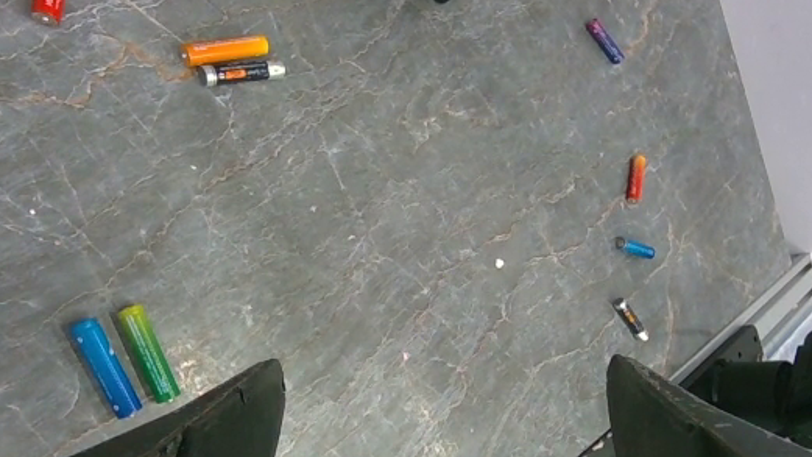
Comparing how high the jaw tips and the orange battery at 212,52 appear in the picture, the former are lower.
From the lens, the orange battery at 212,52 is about 28.9 cm away.
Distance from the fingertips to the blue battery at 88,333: 17.1 cm.
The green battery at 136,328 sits 16.7 cm from the gripper's fingertips.
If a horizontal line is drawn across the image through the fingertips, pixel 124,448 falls below it.
